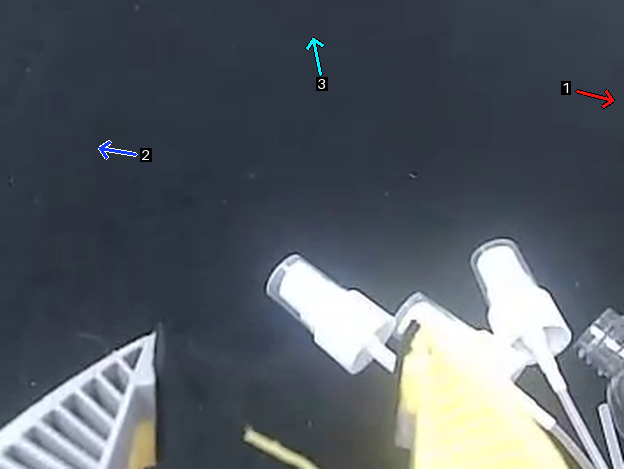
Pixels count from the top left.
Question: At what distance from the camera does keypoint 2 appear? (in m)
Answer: around 0.316 metres

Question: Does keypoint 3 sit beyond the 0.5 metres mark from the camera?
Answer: nope

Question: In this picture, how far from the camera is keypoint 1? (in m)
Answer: around 0.386 metres

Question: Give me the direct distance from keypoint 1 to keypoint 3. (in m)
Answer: around 0.143 metres

